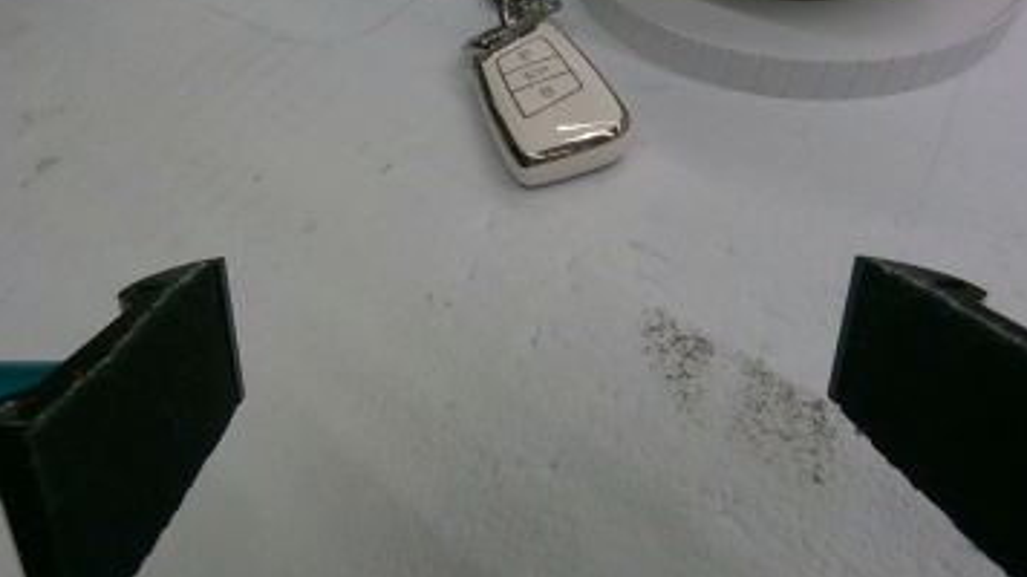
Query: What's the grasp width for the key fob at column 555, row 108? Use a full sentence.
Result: The key fob at column 555, row 108 is roughly 0.039m across.
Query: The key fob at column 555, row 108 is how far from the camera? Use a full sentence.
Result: The range from the camera to the key fob at column 555, row 108 is 0.196m.
